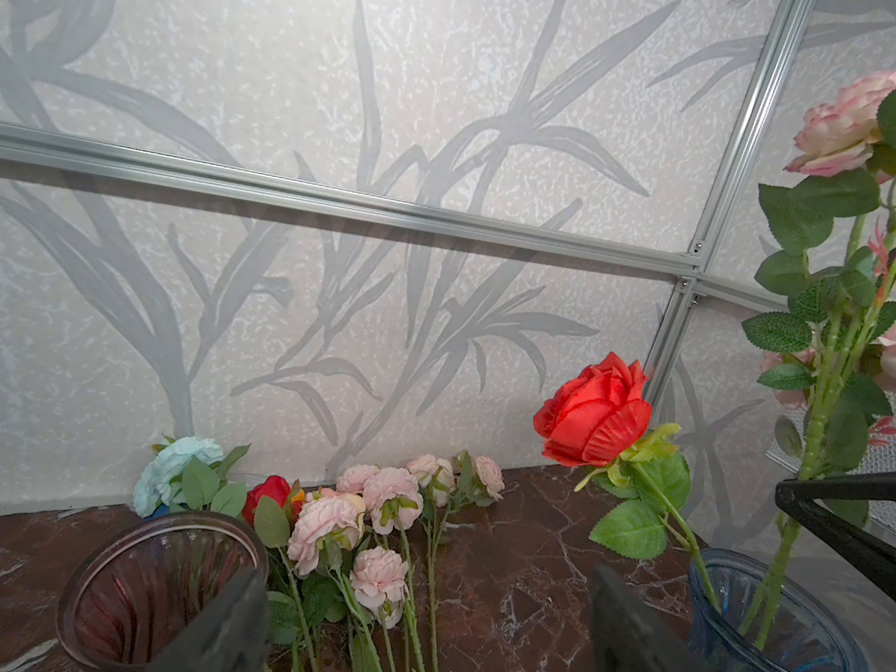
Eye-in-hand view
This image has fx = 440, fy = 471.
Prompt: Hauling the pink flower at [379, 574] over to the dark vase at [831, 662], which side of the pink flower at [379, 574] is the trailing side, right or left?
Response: left

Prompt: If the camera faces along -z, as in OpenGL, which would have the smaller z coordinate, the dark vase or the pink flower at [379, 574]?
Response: the pink flower

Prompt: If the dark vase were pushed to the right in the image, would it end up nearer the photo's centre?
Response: no

